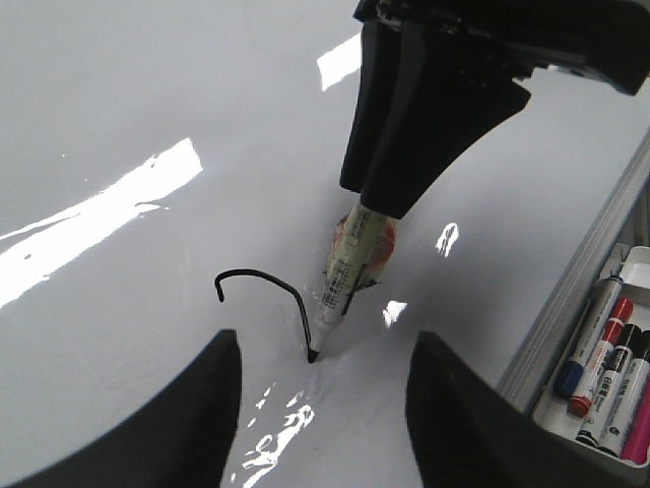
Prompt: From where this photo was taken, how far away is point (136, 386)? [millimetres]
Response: 207 millimetres

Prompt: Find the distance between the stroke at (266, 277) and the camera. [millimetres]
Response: 246 millimetres

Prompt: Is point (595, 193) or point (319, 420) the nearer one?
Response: Point (319, 420)

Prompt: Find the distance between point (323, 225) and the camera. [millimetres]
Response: 276 millimetres

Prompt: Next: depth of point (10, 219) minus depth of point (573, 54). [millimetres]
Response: 76 millimetres

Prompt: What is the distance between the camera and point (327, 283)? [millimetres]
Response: 230 millimetres

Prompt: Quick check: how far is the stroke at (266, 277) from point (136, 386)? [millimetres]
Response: 74 millimetres

